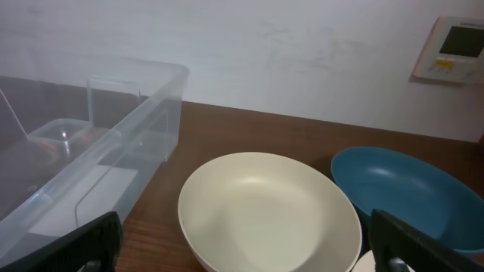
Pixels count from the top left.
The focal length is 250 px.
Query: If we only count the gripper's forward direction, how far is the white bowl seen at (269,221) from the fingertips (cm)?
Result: Around 17.0 cm to go.
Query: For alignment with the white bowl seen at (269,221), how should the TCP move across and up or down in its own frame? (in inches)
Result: Move the gripper 1.5 in right and 6.4 in down.
